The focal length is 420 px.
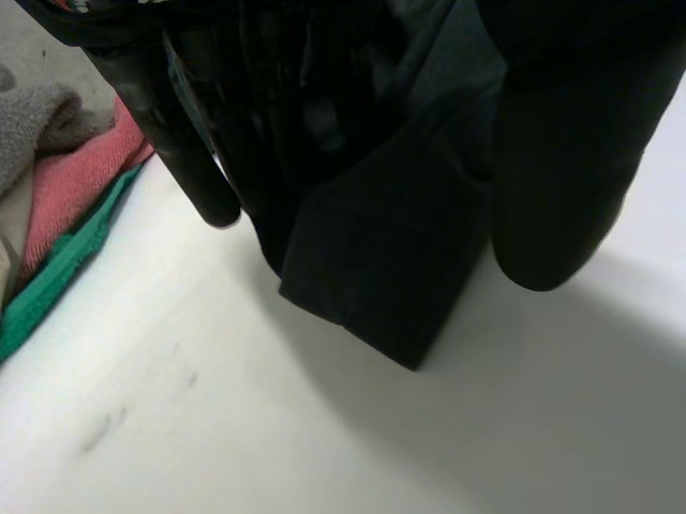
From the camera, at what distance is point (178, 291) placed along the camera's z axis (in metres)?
0.204

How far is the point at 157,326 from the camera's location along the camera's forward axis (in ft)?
0.646

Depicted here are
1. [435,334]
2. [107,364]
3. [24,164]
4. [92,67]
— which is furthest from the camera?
[92,67]

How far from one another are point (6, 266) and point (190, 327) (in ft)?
0.552

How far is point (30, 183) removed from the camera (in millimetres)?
293

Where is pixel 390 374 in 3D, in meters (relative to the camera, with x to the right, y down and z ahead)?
(0.014, 0.035, 0.130)

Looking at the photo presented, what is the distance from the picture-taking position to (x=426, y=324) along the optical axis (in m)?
0.128

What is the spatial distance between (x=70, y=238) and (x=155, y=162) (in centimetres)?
8.4

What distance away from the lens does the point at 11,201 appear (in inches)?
10.97

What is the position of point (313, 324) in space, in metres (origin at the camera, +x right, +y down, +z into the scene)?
(-0.011, 0.024, 0.155)

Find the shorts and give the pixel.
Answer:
(375, 237)

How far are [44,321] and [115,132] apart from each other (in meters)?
0.164

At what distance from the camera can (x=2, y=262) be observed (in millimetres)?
262

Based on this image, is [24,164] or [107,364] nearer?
[107,364]

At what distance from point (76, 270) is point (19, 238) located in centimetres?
4.2

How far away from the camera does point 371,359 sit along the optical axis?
5.36 inches

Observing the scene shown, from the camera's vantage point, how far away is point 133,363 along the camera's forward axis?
19.0 centimetres

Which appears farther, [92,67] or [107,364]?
[92,67]
